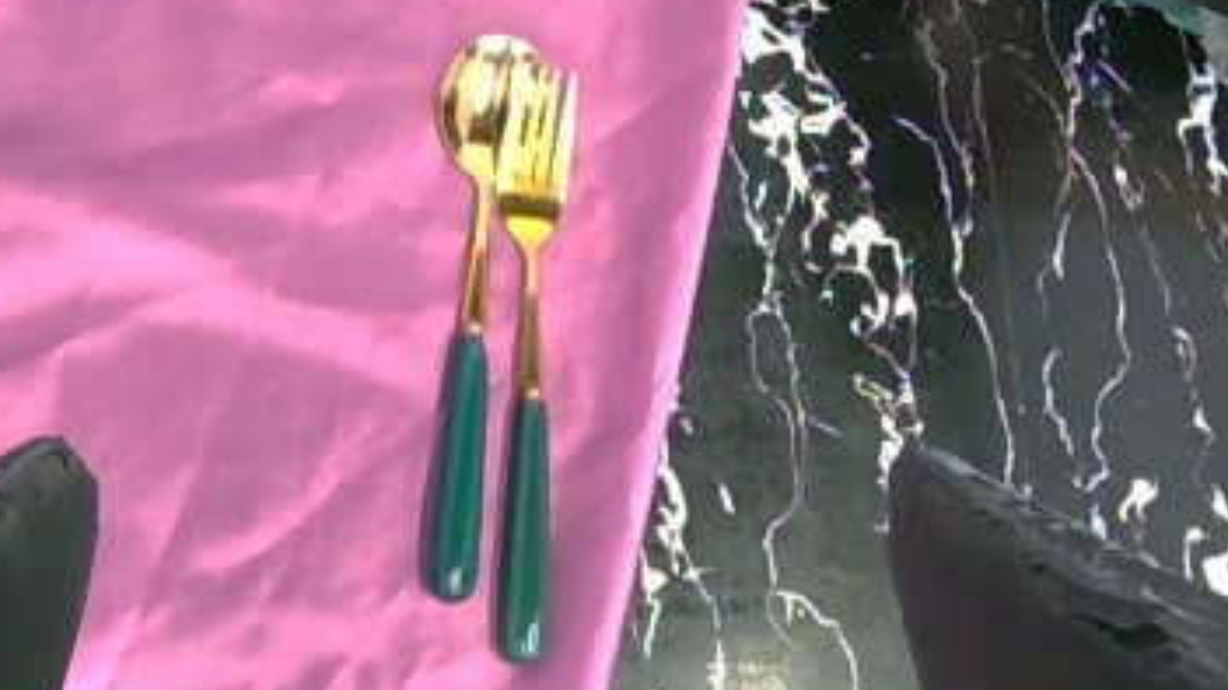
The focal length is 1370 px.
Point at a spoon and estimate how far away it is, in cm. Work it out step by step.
Pixel: (477, 92)
Opposite edges: (430, 581), (493, 38)
Size in the image = sqrt((493 - 430)^2 + (581 - 38)^2) = 547 px
Actual size ≈ 18.0 cm
Distance from the camera = focal length * actual size / size in the image = 1370 * 18.0 / 547 = 45.1 cm
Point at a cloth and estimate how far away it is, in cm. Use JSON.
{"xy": [47, 131], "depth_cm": 40.6}
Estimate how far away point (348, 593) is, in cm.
40.8
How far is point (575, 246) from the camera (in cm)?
46.1
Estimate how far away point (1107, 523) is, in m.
0.520
